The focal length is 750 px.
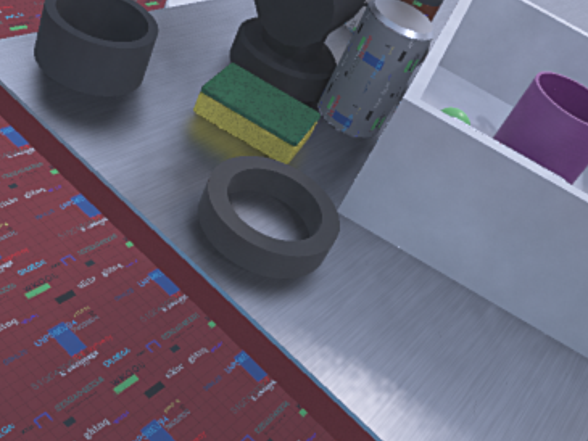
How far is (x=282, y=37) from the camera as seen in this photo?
0.677 meters

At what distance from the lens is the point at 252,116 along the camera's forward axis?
0.622 metres

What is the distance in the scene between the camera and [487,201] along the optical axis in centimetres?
56.8

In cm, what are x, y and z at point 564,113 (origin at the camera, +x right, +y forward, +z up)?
(24.9, 68.2, 9.9)

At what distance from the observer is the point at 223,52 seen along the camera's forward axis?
735 millimetres

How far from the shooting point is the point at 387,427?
0.481 m

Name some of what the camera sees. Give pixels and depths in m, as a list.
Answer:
- can (376, 66): 0.660 m
- mug (558, 129): 0.691 m

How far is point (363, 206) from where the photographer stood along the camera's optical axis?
0.609 meters

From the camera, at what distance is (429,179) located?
1.887ft

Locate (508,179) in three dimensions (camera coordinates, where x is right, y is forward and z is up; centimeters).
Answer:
(15.9, 55.3, 3.1)

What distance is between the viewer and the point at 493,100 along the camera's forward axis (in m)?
0.895
